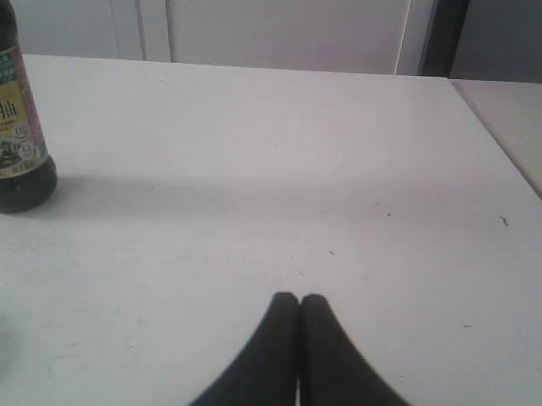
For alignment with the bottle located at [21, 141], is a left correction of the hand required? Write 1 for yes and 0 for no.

1

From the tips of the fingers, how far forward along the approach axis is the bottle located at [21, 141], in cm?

Roughly 25cm.

